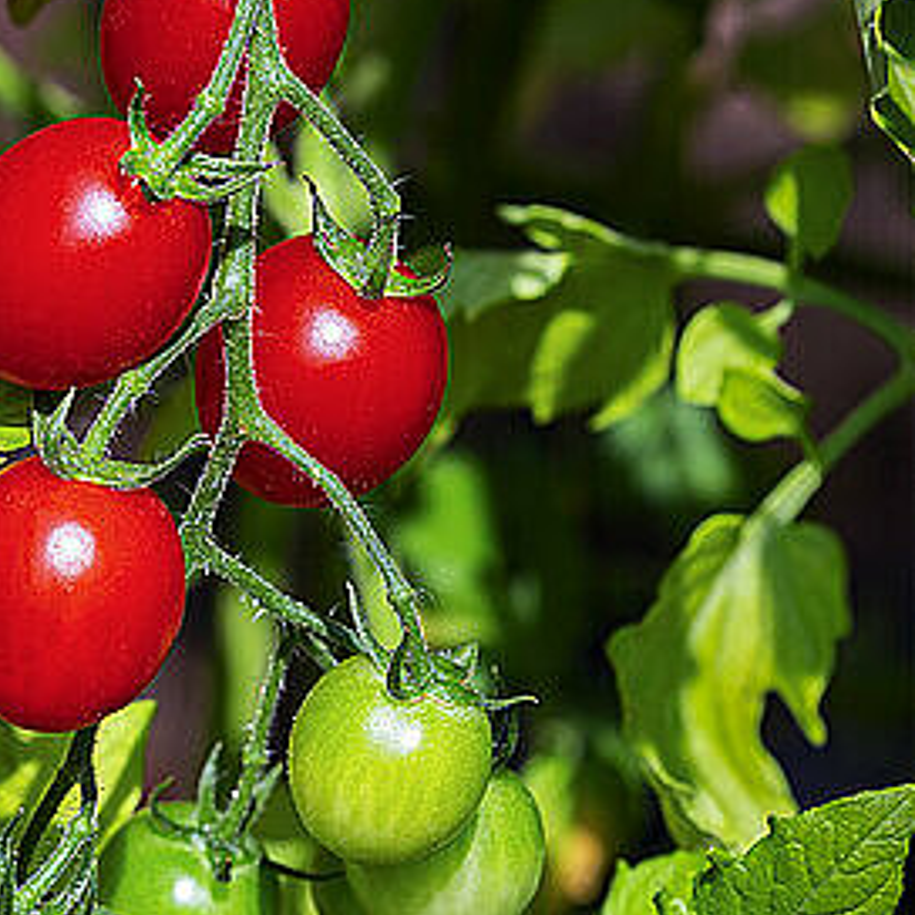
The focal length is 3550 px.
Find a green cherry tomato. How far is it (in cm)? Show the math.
Location: (385, 765)
Endpoints: (290, 738), (479, 792)
Apparent span = √((479 − 290)² + (792 − 738)²) = 197 px
Real span ≈ 2.0 cm
Depth = focal length × real span ÷ apparent span = 3550 × 2.0 ÷ 197 = 36.0 cm
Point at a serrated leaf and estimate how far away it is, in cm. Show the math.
Location: (731, 667)
Endpoints: (684, 839), (772, 519)
Apparent span = √((772 − 684)² + (839 − 519)²) = 332 px
Real span ≈ 4.7 cm
Depth = focal length × real span ÷ apparent span = 3550 × 4.7 ÷ 332 = 50.3 cm
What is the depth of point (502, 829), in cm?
39.1
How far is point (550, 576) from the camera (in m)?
0.663
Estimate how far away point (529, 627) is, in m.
0.650
